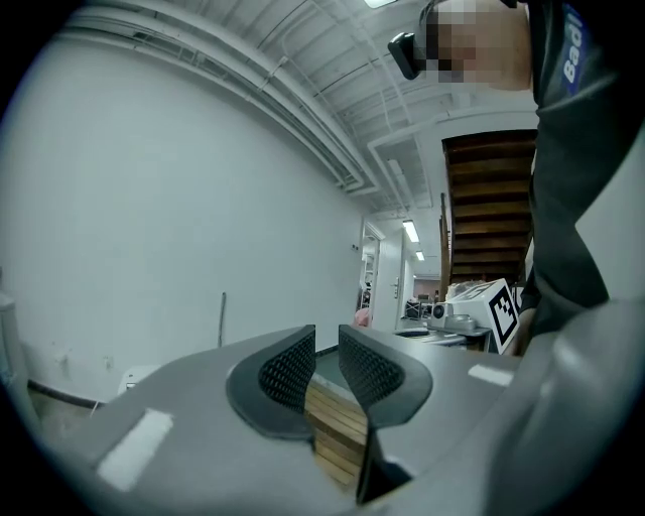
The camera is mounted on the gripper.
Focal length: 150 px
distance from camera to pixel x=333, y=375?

1.257 m

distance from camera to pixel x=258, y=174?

1.093 m

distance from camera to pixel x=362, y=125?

1.305 m

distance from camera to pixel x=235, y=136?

0.908 m

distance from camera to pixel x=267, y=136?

1.129 m

